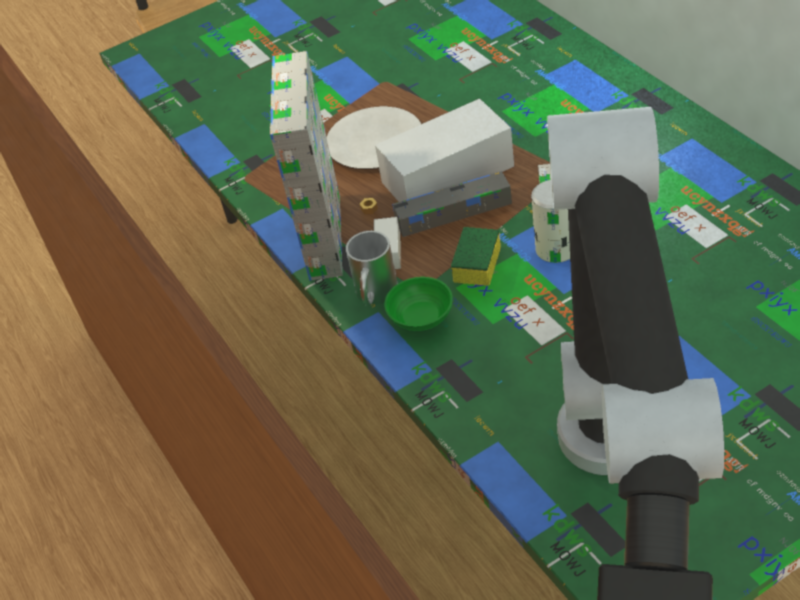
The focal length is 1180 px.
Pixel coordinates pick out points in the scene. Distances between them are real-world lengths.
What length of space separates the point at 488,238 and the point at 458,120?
10.17 inches

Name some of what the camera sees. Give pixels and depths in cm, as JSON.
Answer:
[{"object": "mug", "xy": [371, 266], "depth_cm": 179.0}, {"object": "can", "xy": [549, 226], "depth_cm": 180.1}]

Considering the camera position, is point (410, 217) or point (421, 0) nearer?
point (410, 217)

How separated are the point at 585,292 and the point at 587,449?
0.900ft

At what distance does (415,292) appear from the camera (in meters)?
1.836

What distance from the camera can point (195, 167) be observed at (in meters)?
2.186

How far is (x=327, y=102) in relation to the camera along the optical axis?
2.242 metres

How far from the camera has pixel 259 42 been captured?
242.1cm

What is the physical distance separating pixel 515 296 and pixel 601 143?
60.5cm

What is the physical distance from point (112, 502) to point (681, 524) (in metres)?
1.663

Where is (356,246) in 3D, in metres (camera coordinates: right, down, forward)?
(-0.068, -0.083, 1.837)

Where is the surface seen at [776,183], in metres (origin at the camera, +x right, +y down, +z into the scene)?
(0.613, -0.190, 1.917)

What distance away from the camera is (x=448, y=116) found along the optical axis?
6.626 ft

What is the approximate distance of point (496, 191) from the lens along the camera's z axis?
1.940 metres

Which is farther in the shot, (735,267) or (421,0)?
(421,0)

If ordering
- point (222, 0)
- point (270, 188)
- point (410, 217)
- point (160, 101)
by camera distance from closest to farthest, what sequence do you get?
point (410, 217) < point (270, 188) < point (160, 101) < point (222, 0)

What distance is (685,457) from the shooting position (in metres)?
1.162

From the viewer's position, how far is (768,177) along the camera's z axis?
1.930m
